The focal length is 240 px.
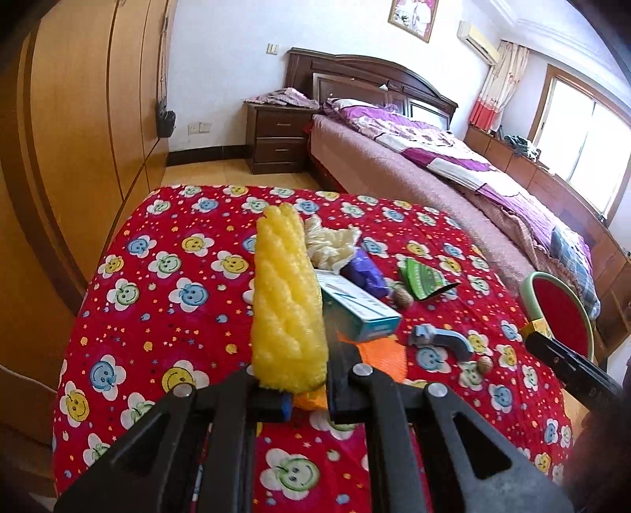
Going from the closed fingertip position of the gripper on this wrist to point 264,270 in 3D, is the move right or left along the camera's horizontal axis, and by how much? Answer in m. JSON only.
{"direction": "left", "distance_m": 0.019}

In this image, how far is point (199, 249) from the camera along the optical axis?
251 mm

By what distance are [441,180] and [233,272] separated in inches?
41.40

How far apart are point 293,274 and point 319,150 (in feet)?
5.17

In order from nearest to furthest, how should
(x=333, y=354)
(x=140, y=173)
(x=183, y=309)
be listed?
(x=333, y=354) → (x=183, y=309) → (x=140, y=173)

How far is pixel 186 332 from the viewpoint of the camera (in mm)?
178

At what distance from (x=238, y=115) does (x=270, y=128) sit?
0.38 m

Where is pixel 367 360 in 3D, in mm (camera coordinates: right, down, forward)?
(35, 64, 144)

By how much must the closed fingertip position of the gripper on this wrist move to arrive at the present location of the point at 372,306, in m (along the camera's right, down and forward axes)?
(0.045, -0.001, 0.046)

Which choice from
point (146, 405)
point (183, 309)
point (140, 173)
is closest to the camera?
point (146, 405)

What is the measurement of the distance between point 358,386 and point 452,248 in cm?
34.6

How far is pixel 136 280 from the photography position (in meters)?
0.20

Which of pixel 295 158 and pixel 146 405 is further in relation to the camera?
pixel 295 158

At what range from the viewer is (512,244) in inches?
25.22

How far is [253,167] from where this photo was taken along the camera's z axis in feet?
5.22

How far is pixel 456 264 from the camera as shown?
0.31m

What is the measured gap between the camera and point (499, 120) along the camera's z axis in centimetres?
212.0

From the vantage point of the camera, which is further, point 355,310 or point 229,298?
point 229,298

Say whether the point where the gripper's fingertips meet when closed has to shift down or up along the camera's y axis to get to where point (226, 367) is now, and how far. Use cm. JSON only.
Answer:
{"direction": "down", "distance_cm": 4.7}

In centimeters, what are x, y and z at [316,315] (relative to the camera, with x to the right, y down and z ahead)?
(0.1, 1.9, 8.6)

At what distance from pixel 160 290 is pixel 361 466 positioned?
0.750 ft

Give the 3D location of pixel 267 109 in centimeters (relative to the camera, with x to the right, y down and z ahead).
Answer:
(-29.6, -98.3, 133.7)

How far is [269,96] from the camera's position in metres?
1.43

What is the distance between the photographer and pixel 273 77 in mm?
1439

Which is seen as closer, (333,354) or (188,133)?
(333,354)

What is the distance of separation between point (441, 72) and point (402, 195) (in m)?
2.25

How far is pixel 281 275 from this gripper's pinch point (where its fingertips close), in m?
0.05
